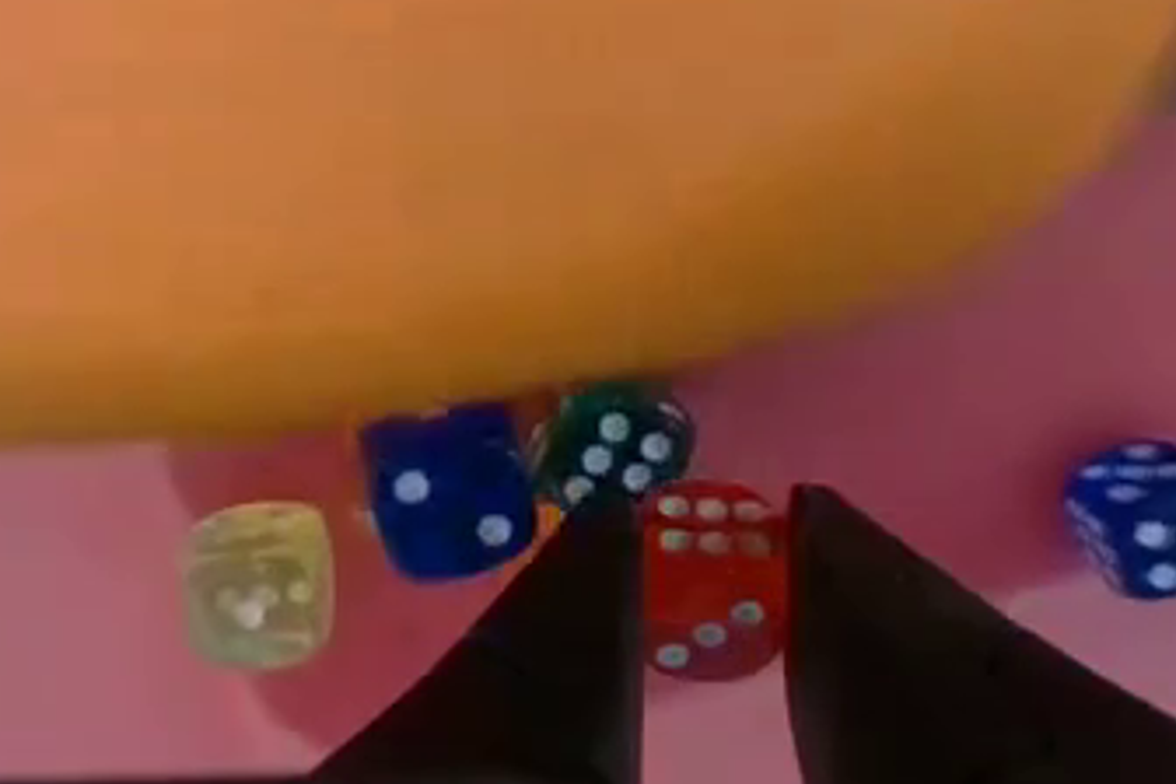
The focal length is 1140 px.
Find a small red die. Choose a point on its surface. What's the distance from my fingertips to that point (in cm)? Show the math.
Where the fingertips would meet: at (722, 543), depth ~ 10.9 cm
Small red die: at (712, 523), depth ~ 10.1 cm
Forward = object depth - fingertip depth = 10.1 - 10.9 = -0.8 cm
Right of the fingertips ~ -0.2 cm
Down from the fingertips ~ -0.3 cm
Total distance = sqrt(forward**2 + right**2 + down**2) = sqrt((-0.8)**2 + (-0.2)**2 + (-0.3)**2) = 0.9 cm
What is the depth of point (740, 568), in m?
0.098
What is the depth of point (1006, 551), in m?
0.140
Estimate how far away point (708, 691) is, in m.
0.138
